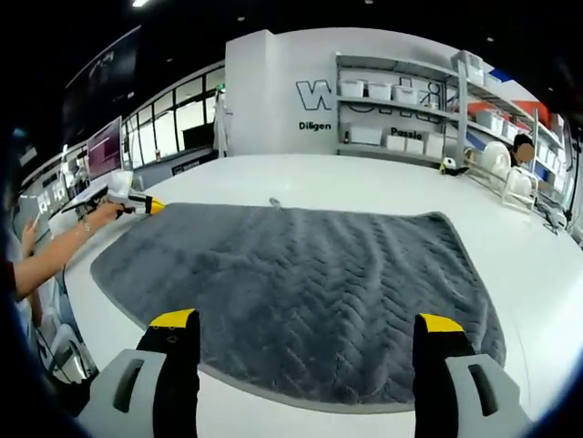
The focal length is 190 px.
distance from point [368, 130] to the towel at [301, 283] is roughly 2.335 metres
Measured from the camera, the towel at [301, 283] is 0.218 metres away.
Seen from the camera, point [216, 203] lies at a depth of 0.441 metres.
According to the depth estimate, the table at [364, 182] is 0.571 metres from the camera.
